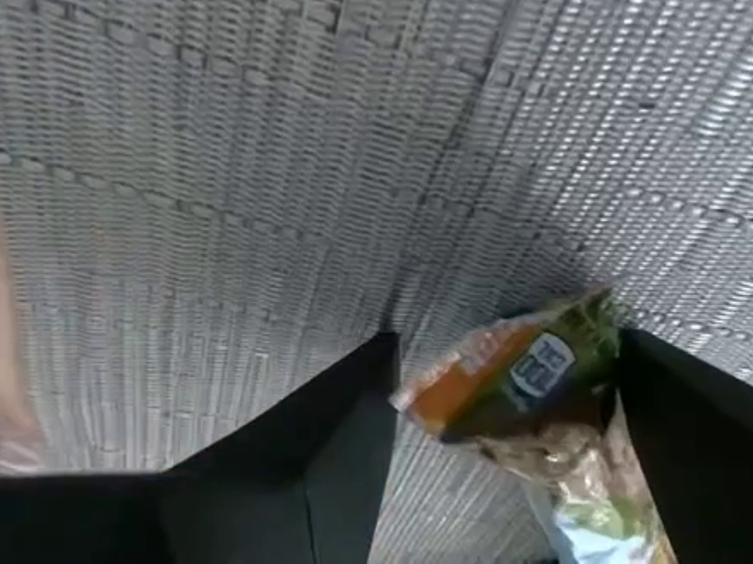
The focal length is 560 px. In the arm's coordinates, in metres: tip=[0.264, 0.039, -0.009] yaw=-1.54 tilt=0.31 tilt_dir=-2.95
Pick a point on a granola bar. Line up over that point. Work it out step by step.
Granola bar: pixel (525, 374)
Spot straight below the gripper: (508, 352)
Offset right in the image ≈ 0.001 m
Offset up in the image ≈ 0.009 m (as if seen from straight overhead; perspective puts the point's pixel below the landing spot)
Image right, in the arm's axes = (cos(yaw), sin(yaw)) = (cos(-1.54), sin(-1.54)) = (0.031, -1.000)
Image up, in the arm's axes = (-sin(yaw), cos(yaw)) = (1.000, 0.031)
Move = offset right · image right + offset up · image up = 0.001 · (0.031, -1.000) + 0.009 · (1.000, 0.031) = (0.009, -0.001) m
Goal = tip + move = (0.264, 0.039) + (0.009, -0.001) = (0.273, 0.038) m
Distance to move = √(0.009² + (-0.001)²) = 0.009 m
Lined up before moving (within 0.02 m)? 0.009 < 0.02, so yes
